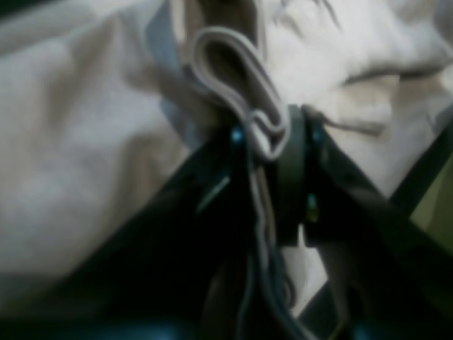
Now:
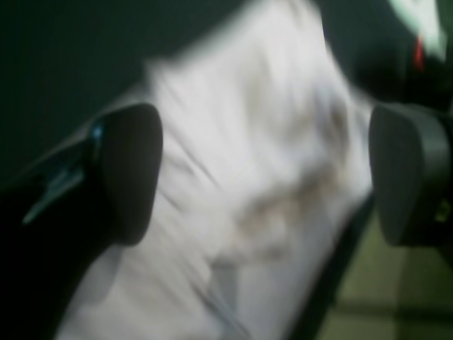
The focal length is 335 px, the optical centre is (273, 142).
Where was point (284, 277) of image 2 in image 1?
[368, 165]
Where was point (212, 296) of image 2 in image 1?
hidden
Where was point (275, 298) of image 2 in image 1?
hidden
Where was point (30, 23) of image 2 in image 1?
out of view
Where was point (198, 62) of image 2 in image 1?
out of view
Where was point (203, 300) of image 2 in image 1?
hidden
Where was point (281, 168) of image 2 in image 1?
[383, 45]
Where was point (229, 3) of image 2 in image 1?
out of view
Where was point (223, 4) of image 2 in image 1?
out of view
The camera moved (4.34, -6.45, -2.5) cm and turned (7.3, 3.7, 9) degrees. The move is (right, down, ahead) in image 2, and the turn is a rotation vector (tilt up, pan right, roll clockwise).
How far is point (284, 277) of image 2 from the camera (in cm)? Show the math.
Same point in image 1: (368, 165)
Lens distortion: small
With the camera's turn undone = (368, 165) rotated by (-7.3, -3.7, -9) degrees = (352, 194)
Shift in y = 194 - 277 = -83 px
Pixels from centre = 194 - 142 = 52 px
Depth = (focal length * move down - pixels from centre * move ahead) / shift = (335 * (-6.45) - 52 * (-2.5)) / (-83) = (-2160.75 - (-130)) / (-83) = -2030.75 / (-83) = 24.5 cm
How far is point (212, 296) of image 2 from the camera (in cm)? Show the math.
Same point in image 1: hidden, so can't triangulate
Depth by eye: about 20.9 cm
